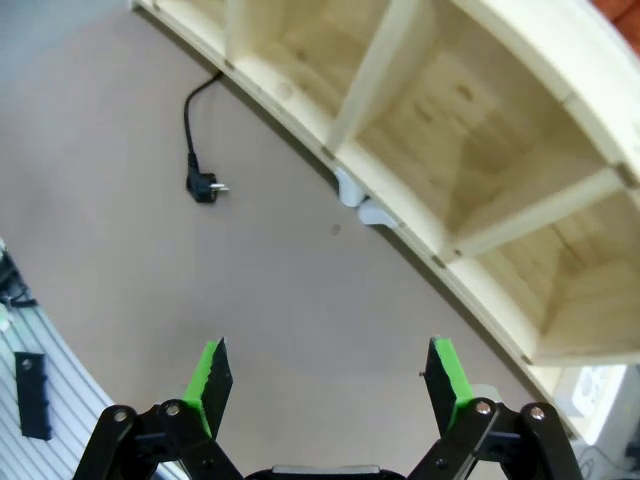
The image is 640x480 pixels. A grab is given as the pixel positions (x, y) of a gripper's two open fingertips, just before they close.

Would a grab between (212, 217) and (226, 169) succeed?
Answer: Yes

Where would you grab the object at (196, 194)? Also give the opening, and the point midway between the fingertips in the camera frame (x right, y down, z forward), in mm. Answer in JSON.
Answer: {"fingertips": [[179, 159], [202, 150]], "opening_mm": 32, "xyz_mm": [-172, -125, 450]}

